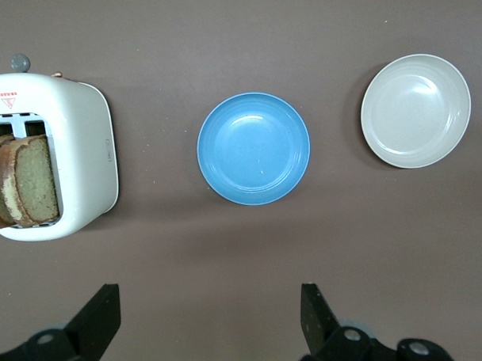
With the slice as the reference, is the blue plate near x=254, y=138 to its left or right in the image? right
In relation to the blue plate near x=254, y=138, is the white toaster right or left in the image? left
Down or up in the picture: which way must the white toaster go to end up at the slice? down
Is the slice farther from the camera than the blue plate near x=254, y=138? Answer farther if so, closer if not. closer
